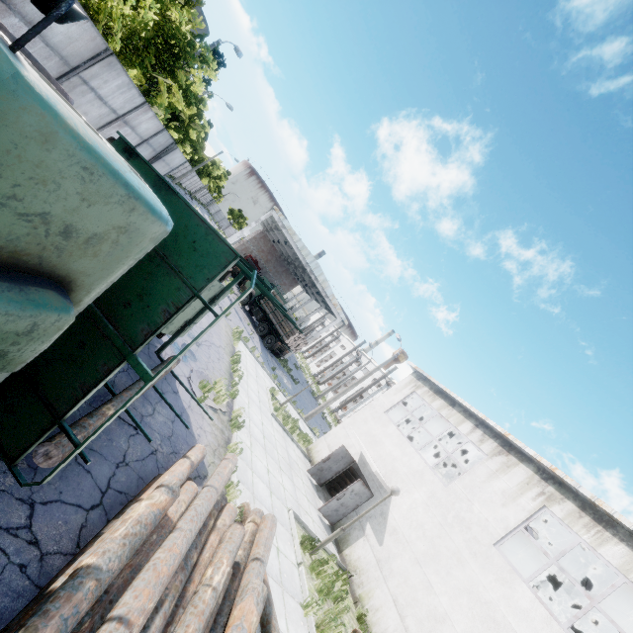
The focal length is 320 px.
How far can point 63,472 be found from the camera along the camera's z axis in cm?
430

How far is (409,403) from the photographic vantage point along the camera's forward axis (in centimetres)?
1928

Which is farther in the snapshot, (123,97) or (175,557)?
(123,97)

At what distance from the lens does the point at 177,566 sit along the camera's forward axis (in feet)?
12.5

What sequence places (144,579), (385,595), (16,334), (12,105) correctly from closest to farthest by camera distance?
1. (12,105)
2. (16,334)
3. (144,579)
4. (385,595)

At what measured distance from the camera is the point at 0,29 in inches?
100

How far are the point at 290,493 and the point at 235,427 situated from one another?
3578mm

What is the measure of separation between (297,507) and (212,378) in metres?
5.61

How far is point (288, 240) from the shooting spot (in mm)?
34844

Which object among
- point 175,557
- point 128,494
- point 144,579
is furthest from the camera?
point 128,494

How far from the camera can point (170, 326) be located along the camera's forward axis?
8.49 m

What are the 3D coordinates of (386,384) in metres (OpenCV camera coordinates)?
(11.19, 10.88, 50.81)

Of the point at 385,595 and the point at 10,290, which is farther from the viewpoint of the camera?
the point at 385,595

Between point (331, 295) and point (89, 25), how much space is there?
28.0 meters

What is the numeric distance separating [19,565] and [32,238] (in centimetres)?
350

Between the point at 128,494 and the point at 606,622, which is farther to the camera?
the point at 606,622

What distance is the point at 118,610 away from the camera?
2.90 meters

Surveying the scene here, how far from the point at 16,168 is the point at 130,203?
70cm

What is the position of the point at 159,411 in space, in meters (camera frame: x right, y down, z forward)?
(-3.60, 2.19, 7.27)

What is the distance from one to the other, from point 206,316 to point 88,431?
12.5 m

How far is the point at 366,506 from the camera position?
13.4 m

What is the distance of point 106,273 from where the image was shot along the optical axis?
2.78 metres

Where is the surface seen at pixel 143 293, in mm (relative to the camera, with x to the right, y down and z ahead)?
(-1978, -266, 3627)
